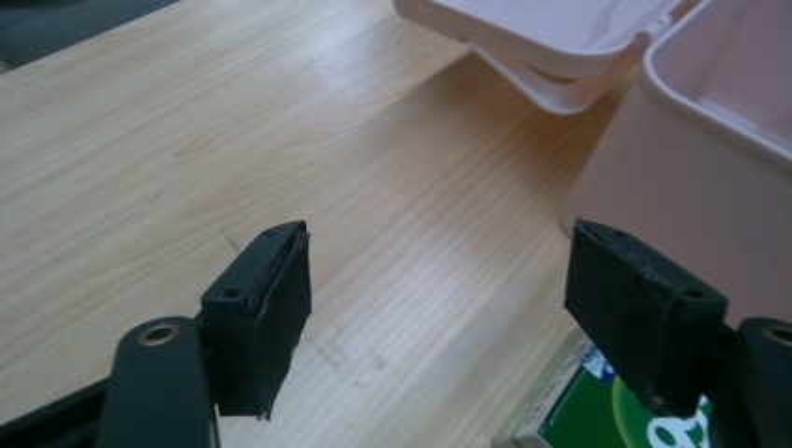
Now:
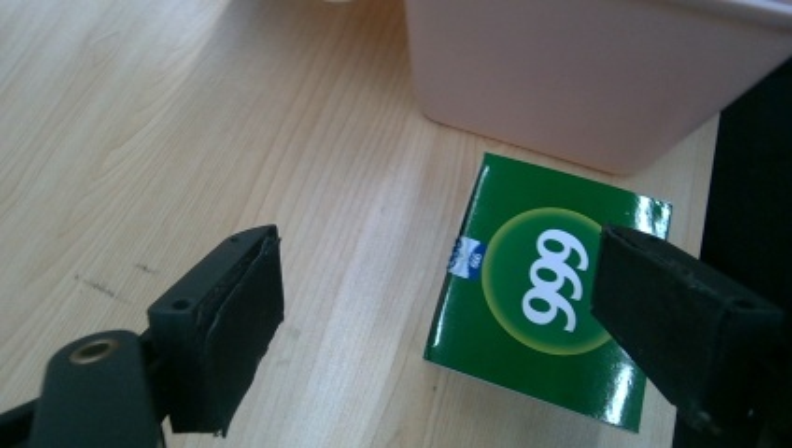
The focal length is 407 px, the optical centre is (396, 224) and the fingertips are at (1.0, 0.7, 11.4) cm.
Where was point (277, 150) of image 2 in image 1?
[425, 202]
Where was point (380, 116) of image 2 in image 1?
[522, 212]
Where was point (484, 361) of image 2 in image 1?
out of view
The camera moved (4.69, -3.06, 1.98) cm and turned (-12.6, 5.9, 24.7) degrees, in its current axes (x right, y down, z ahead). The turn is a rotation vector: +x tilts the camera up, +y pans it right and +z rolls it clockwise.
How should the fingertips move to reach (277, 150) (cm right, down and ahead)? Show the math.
Same point in image 1: (425, 202)
Lens distortion: small
With the camera's turn undone = (425, 202) rotated by (12.6, -5.9, -24.7) degrees = (353, 111)
Parallax in x = 353 − 277 = 76 px
Pixels from centre = 353 − 396 = -43 px
Depth = (focal length × move right − pixels from centre × move ahead) ÷ parallax = (407 × 4.69 − (-43) × 1.98) ÷ 76 = (1908.83 − (-85.14)) ÷ 76 = 1993.97 ÷ 76 = 26.2 cm
Right of the camera = (x − centre x) × depth ÷ focal length = (277 − 396) × 26.2 ÷ 407 = -7.7 cm
Down from the camera = (y − centre y) × depth ÷ focal length = (150 − 224) × 26.2 ÷ 407 = -4.8 cm
Offset = (right, down, depth) − fingertips = (-7.7, -4.8, 26.2) − (1.0, 0.7, 11.4) = (-8.7, -5.5, 14.8) cm
Would the fingertips close on that exact spot? no
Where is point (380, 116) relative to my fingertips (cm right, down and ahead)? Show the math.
Same point in image 1: (522, 212)
Lens distortion: small
With the camera's turn undone = (522, 212) rotated by (12.6, -5.9, -24.7) degrees = (447, 80)
Parallax in x = 447 − 380 = 67 px
Pixels from centre = 447 − 396 = 51 px
Depth = (focal length × move right − pixels from centre × move ahead) ÷ parallax = (407 × 4.69 − 51 × 1.98) ÷ 67 = (1908.83 − 100.98) ÷ 67 = 1807.85 ÷ 67 = 27.0 cm
Right of the camera = (x − centre x) × depth ÷ focal length = (380 − 396) × 27.0 ÷ 407 = -1.1 cm
Down from the camera = (y − centre y) × depth ÷ focal length = (116 − 224) × 27.0 ÷ 407 = -7.2 cm
Offset = (right, down, depth) − fingertips = (-1.1, -7.2, 27.0) − (1.0, 0.7, 11.4) = (-2.1, -7.9, 15.6) cm
Would the fingertips close on that exact spot? no
